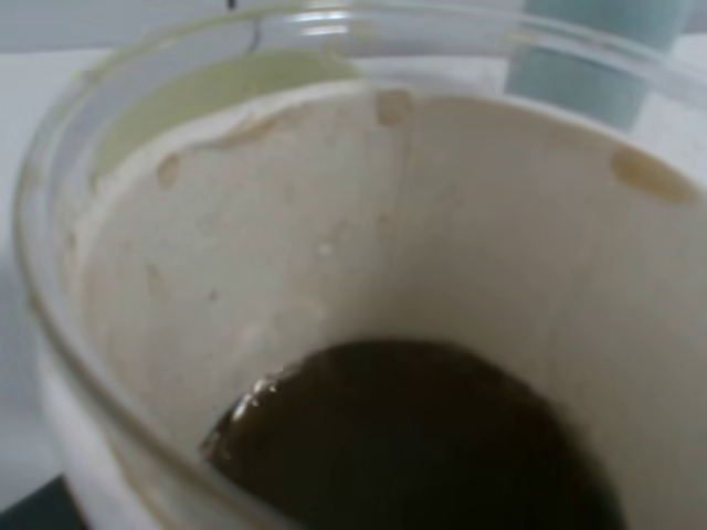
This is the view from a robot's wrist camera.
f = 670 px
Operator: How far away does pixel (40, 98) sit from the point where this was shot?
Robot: 243 mm.
